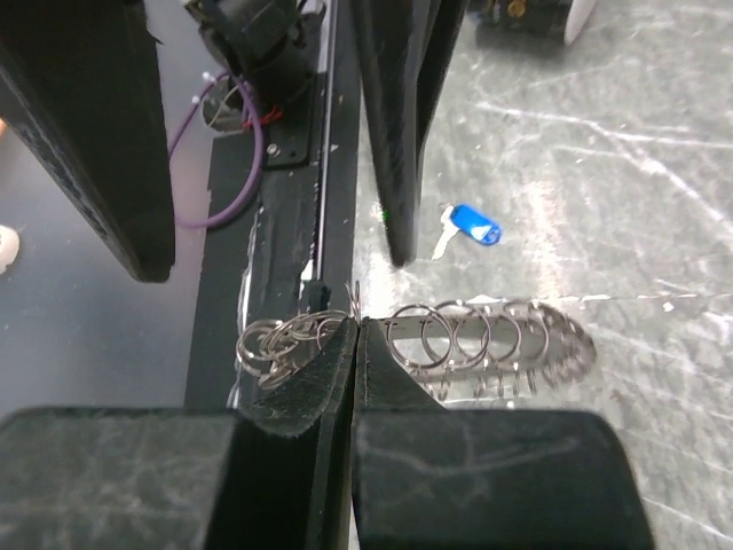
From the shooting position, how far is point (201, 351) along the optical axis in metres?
0.421

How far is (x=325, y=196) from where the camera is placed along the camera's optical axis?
1.467 feet

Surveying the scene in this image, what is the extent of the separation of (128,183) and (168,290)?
0.385 meters

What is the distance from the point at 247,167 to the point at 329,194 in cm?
9.7

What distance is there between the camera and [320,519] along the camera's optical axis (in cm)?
6.5

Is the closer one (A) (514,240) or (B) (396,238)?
(B) (396,238)

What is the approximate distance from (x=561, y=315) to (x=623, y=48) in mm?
267

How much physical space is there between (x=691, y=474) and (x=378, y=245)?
292 millimetres

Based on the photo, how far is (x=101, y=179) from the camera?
0.306ft

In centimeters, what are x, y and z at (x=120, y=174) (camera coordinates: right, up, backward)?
(-5.6, 2.2, -9.8)

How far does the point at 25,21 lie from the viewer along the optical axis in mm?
78

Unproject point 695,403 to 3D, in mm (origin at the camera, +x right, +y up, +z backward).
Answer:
(230, -94, -319)

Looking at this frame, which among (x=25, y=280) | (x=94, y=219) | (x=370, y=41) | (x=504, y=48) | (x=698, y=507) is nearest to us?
(x=370, y=41)

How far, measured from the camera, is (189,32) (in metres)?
0.561

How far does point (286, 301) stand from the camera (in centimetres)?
41.8

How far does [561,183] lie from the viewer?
39.2 centimetres

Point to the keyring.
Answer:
[493, 332]

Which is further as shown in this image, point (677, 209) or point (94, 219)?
point (677, 209)
